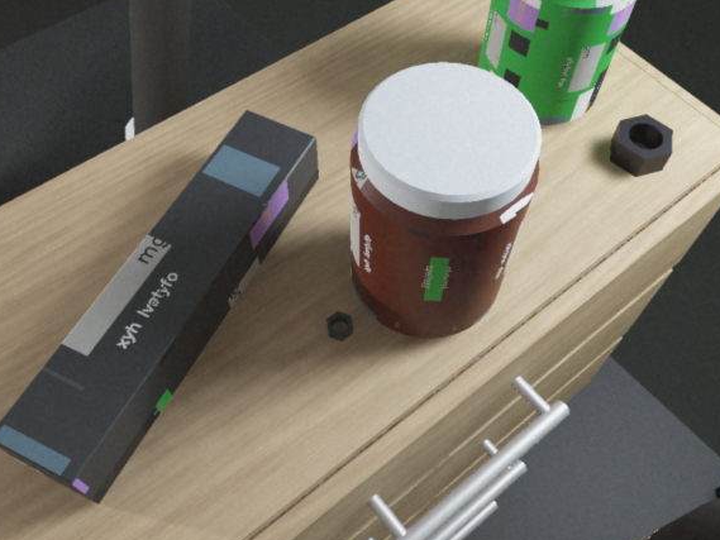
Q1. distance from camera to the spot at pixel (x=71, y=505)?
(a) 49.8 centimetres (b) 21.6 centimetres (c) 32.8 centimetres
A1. c

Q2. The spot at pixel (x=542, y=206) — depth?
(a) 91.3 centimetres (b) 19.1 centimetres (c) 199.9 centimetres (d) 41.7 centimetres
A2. d

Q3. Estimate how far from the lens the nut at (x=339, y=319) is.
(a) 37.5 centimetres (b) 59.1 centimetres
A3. a

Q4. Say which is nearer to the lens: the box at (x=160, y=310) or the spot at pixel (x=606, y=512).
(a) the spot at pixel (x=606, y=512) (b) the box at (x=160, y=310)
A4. b

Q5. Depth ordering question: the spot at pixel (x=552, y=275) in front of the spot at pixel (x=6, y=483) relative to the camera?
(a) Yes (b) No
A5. b

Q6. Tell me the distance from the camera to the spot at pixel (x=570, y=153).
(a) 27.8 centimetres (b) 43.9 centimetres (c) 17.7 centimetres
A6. b

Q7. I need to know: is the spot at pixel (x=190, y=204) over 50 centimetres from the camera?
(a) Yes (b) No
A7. b

